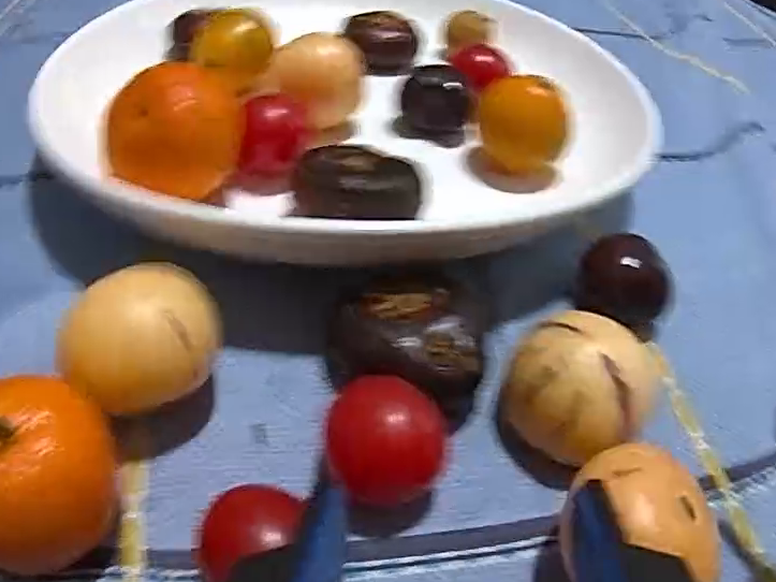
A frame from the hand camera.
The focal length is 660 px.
If the gripper drifted off the mandarin at column 27, row 476 and ended up over the peach-coloured round fruit at column 654, row 511, which way did it drift, left or right? Right
Asked which side of the mandarin at column 27, row 476 the smaller tomato at column 245, row 528 is on, which answer would be the truth, right or left? Right
Would it be a mistake to describe the smaller tomato at column 245, row 528 as being to the left of the peach-coloured round fruit at column 654, row 511 in this photo? No
